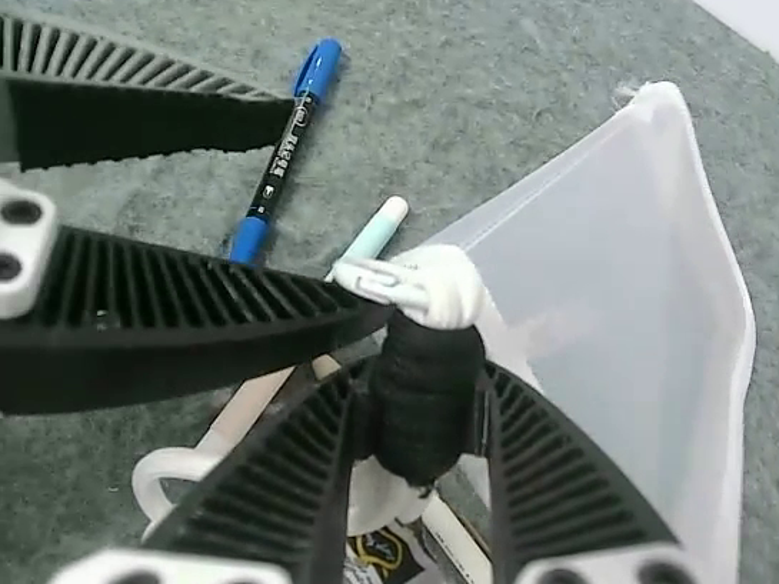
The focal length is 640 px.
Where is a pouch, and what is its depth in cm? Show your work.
Pixel: (625, 284)
Endpoints: (551, 161), (740, 512)
Apparent size = sqrt((740 - 551)**2 + (512 - 161)**2) = 399 px
True size ~ 17.7 cm
Distance from the camera = focal length * true size / apparent size = 640 * 17.7 / 399 = 28.4 cm
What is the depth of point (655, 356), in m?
0.29
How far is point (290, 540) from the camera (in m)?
0.08
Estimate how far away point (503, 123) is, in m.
0.33
